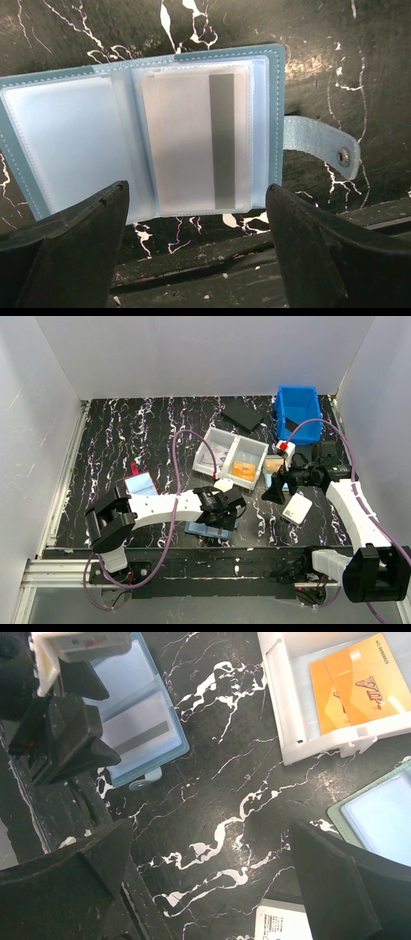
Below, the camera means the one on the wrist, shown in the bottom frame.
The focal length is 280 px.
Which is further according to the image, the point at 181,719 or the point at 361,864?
the point at 181,719

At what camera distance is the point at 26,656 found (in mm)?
185

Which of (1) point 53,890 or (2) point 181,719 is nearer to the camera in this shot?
(1) point 53,890

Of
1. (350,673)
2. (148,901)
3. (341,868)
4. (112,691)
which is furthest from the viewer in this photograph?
(112,691)

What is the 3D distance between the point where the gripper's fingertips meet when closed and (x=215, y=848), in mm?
149

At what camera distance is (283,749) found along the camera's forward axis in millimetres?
245

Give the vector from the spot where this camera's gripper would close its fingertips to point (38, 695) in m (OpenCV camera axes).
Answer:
(-0.108, -0.078, 0.029)

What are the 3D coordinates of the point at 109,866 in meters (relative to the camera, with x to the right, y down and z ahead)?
(-0.040, 0.034, 0.118)

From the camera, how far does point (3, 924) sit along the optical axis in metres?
0.059

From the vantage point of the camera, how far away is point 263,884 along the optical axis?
10.70 inches

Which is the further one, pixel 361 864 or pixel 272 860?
pixel 272 860

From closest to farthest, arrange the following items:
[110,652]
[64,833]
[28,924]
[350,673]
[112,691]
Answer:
[28,924], [110,652], [350,673], [112,691], [64,833]

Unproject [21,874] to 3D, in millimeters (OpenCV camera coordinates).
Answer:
(-50, 24, 77)

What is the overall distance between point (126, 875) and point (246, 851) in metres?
0.145

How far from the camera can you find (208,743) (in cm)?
30.4

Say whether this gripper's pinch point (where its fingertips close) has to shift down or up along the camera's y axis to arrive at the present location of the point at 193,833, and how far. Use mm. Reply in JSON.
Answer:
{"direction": "down", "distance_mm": 30}

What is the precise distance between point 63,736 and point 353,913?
7.84 inches

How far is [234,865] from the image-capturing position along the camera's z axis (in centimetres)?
28.3

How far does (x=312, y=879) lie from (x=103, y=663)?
331 millimetres

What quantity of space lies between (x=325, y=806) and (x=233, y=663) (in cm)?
17.9

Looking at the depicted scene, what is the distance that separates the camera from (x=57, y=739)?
20.2cm

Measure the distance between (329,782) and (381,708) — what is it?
0.263ft

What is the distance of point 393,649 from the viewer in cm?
24.9

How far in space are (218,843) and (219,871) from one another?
2.8 cm

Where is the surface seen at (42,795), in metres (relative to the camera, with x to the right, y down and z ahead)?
(-0.218, 0.013, 0.377)

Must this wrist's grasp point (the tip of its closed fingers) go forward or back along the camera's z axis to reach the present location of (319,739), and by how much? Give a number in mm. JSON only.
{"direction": "forward", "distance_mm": 54}

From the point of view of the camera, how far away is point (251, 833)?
0.920 feet
